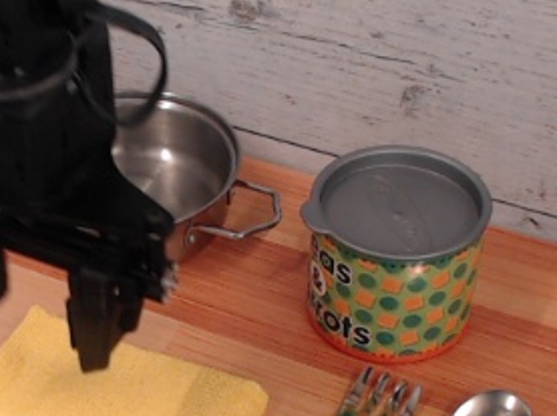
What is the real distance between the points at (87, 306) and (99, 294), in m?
0.009
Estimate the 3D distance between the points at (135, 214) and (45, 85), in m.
0.048
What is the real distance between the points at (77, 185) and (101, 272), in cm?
2.8
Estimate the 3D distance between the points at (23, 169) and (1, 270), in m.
0.079
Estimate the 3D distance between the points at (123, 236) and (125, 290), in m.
0.019
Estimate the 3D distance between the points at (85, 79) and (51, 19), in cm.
3.4
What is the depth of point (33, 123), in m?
0.344
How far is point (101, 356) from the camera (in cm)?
39.6
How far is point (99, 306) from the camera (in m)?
0.377
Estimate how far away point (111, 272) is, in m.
0.368
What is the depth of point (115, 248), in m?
0.368
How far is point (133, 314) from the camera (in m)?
0.410
